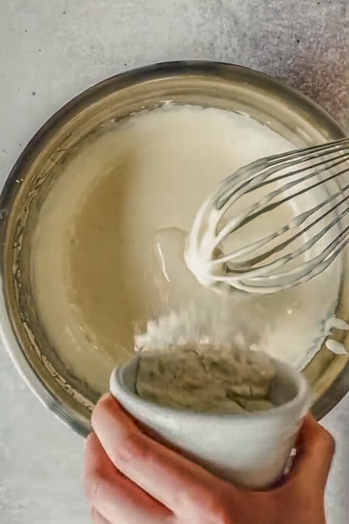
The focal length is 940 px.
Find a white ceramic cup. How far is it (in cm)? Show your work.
Pixel: (227, 433)
Endpoints: (111, 392), (295, 438)
Size in the image = √((295 - 111)² + (438 - 392)²) = 190 px
Physical size ≈ 7.7 cm
Distance from the camera = focal length × physical size / size in the image = 940 × 7.7 / 190 = 38.1 cm
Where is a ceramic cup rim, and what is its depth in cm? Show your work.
Pixel: (189, 414)
Endpoints: (111, 392), (310, 401)
Size in the image = √((310 - 111)² + (401 - 392)²) = 199 px
Physical size ≈ 8.3 cm
Distance from the camera = focal length × physical size / size in the image = 940 × 8.3 / 199 = 39.2 cm
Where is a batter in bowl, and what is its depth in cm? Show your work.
Pixel: (146, 238)
Endpoints: (39, 211), (337, 293)
Size in the image = √((337 - 39)² + (293 - 211)²) = 309 px
Physical size ≈ 18.8 cm
Distance from the camera = focal length × physical size / size in the image = 940 × 18.8 / 309 = 57.2 cm
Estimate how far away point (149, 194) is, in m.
0.564
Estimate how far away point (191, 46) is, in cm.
56.3
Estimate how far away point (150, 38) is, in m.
0.565
